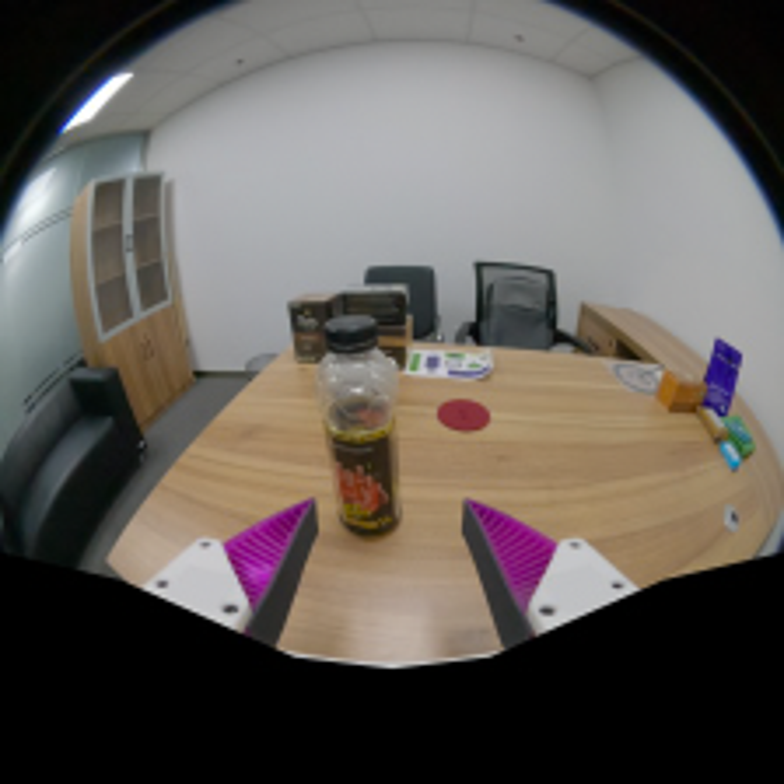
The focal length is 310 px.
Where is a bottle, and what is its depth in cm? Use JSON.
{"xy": [358, 386], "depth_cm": 22.6}
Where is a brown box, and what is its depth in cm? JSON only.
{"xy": [309, 313], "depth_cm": 63.8}
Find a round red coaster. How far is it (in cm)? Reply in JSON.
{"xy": [460, 414], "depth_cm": 50.7}
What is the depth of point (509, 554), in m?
0.097
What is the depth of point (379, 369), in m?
0.231
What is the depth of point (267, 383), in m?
0.622
